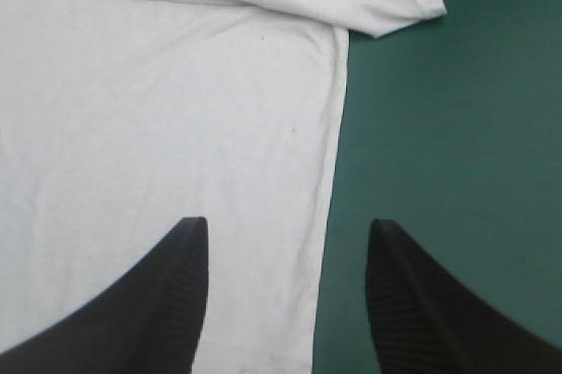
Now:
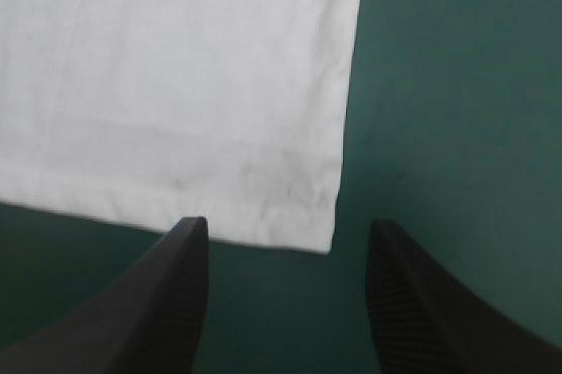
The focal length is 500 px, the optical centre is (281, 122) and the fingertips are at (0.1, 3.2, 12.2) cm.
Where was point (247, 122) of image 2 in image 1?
[244, 331]
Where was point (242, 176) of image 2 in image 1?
out of view
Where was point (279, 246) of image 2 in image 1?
out of view
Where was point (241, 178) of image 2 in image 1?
out of view
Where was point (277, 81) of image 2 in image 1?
[267, 300]
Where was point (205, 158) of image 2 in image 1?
[212, 360]
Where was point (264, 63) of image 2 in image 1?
[259, 285]
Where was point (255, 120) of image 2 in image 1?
[250, 330]
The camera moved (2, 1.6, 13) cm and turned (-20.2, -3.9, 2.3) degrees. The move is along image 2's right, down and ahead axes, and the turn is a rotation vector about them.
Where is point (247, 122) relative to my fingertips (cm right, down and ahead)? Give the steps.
Match in image 1: (244, 331)
Lens distortion: small
Without the rotation = (244, 331) rotated by (20.2, 3.9, -2.3) degrees = (284, 144)
Parallax in x = 284 − 247 = 37 px
Pixels from centre = 284 − 281 = 3 px
Depth = (focal length × move right − pixels from centre × move ahead) ÷ parallax = (500 × 2 − 3 × 13) ÷ 37 = (1000 − 39) ÷ 37 = 961 ÷ 37 = 26.0 cm
Right of the camera = (x − centre x) × depth ÷ focal length = (247 − 281) × 26.0 ÷ 500 = -1.8 cm
Down from the camera = (y − centre y) × depth ÷ focal length = (122 − 122) × 26.0 ÷ 500 = 0.0 cm
From the fingertips = (right, down, depth) − fingertips = (-1.8, 0.0, 26.0) − (0.1, 3.2, 12.2) = (-1.9, -3.2, 13.8) cm
Between the fingers? no
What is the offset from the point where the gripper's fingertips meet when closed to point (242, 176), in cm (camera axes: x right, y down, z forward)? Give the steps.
Match in image 1: out of view, so can't triangulate
Depth by eye ≈ 24.5 cm
Right of the camera = (x − centre x) × depth ÷ focal length = (242 − 281) × 24.5 ÷ 500 = -1.9 cm
Down from the camera = (y − centre y) × depth ÷ focal length = (176 − 122) × 24.5 ÷ 500 = 2.6 cm
From the fingertips = (right, down, depth) − fingertips = (-1.9, 2.6, 24.5) − (0.1, 3.2, 12.2) = (-2.0, -0.6, 12.3) cm
Between the fingers? no
